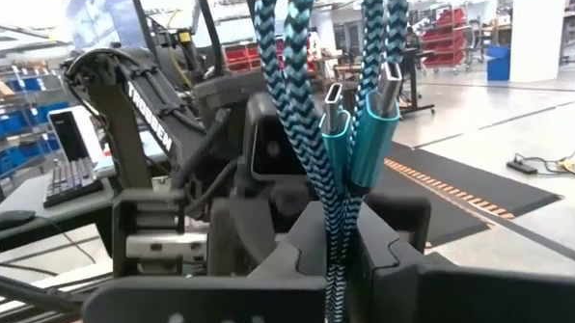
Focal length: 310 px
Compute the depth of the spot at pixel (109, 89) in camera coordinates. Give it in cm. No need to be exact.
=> ~40 centimetres.
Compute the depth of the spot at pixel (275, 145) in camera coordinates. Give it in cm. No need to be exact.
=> ~19 centimetres.
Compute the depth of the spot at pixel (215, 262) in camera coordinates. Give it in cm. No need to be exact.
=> ~17 centimetres.
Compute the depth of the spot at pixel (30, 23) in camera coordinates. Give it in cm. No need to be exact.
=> ~432 centimetres.
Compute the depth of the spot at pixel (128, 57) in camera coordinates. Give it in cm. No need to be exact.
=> ~36 centimetres.
